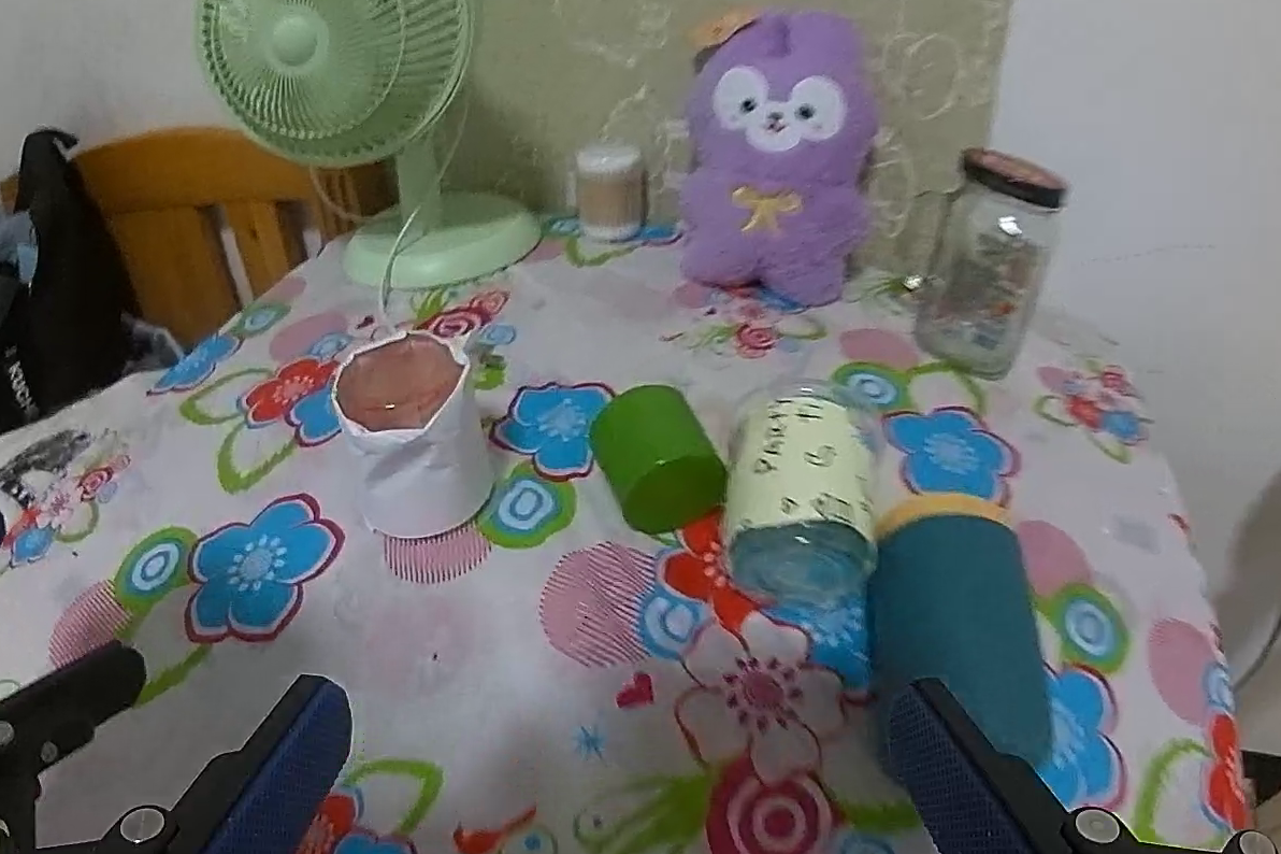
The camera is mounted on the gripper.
Suppose the green plastic cup gets carried past the green fan to its far side. Would it go right or left across the image?

left

Tap the green plastic cup on its side nearest the green fan. Does it scoot right or left as the camera sees it?

right

If you convert top-origin pixel y to y-up coordinates using y' = height - y, which has the larger y', the green fan or the green plastic cup?

the green fan

